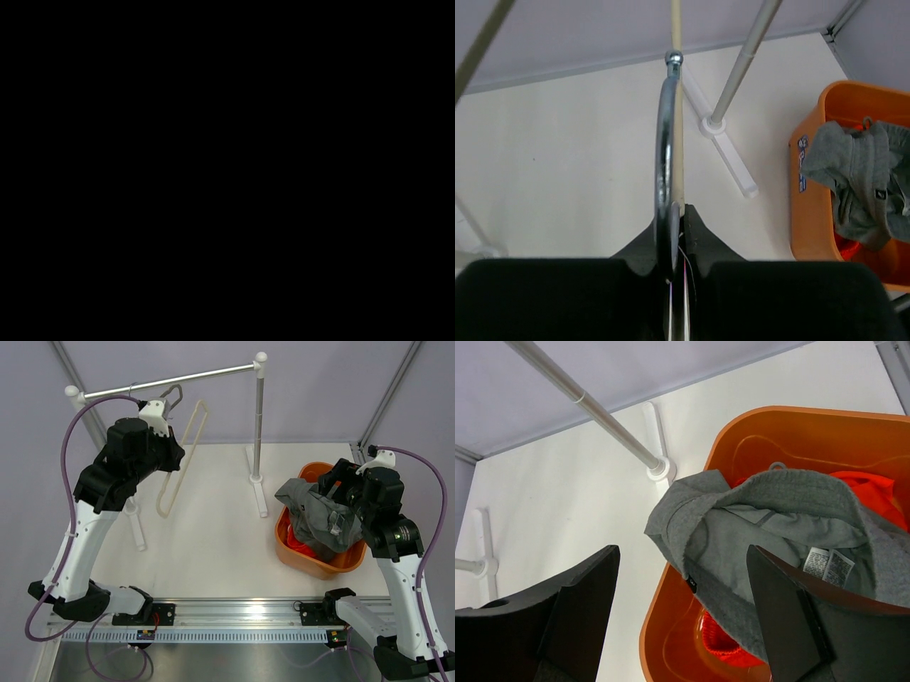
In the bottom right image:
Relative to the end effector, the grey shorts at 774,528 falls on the right.
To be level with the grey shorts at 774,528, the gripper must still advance 110 mm.
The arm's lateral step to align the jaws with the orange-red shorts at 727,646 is 58 mm to the right.
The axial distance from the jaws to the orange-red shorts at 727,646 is 23 mm.
